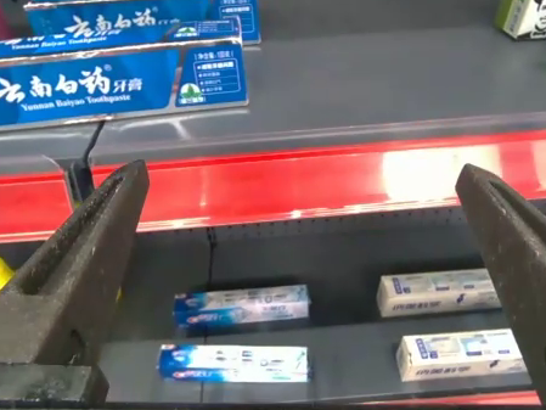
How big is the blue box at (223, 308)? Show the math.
Physical size ≈ 21.0 cm
Endpoints: (174, 312), (310, 301)
Size in pixels = sqrt((310 - 174)^2 + (312 - 301)^2) = 136 px
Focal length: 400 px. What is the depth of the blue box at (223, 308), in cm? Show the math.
Distance from the camera = focal length * physical size / size in pixels = 400 * 21.0 / 136 = 61.8 cm
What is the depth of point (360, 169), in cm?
23.2
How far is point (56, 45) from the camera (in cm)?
23.3
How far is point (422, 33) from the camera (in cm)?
34.5
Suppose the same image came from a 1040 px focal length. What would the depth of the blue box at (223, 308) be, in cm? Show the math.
Distance from the camera = focal length * physical size / size in pixels = 1040 * 21.0 / 136 = 160.6 cm
